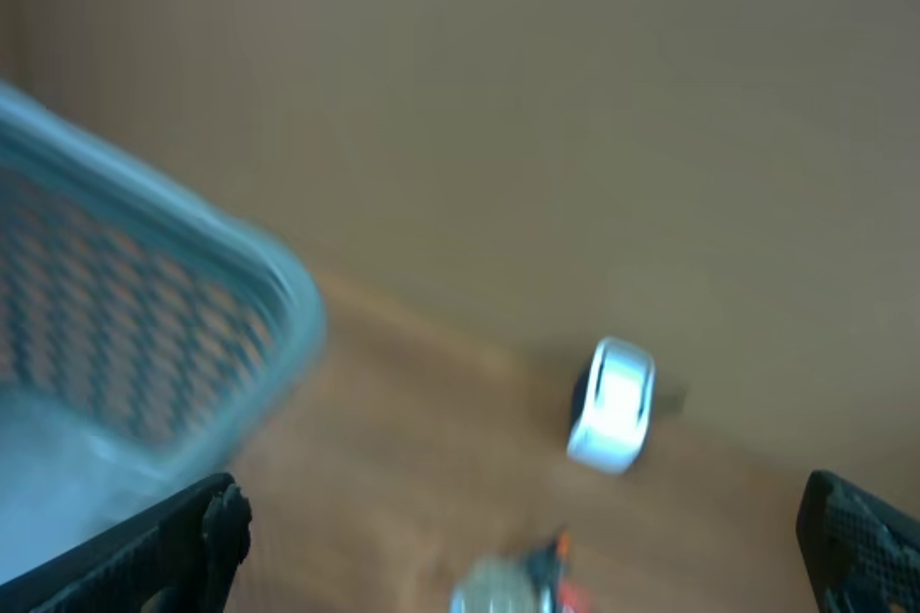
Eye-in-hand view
required lateral move for the basket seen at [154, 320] ... Left.
the basket approach-axis distance ahead of gripper ... 10 inches.
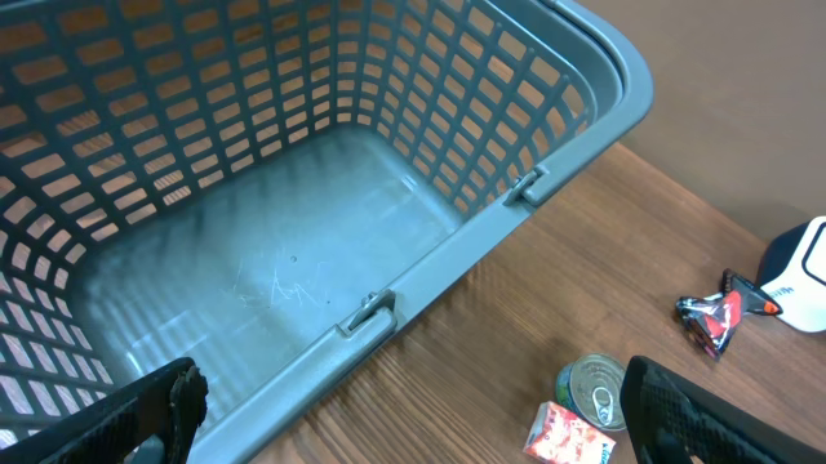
required lateral move for the red packet seen at [565, 442] ... Right.
the can approach-axis distance ahead of gripper ... 10 inches.
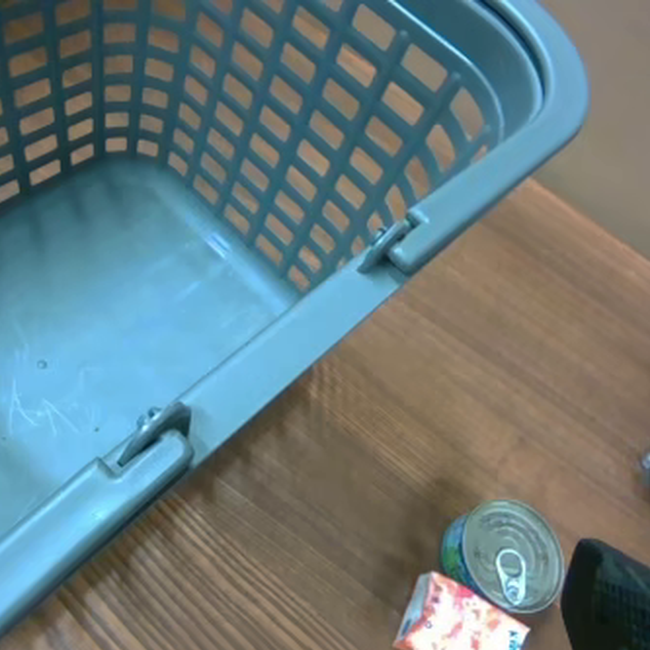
required lateral move for the container seen at [16, 221] ... Left.
the can approach-axis distance ahead of gripper ... 10 inches.
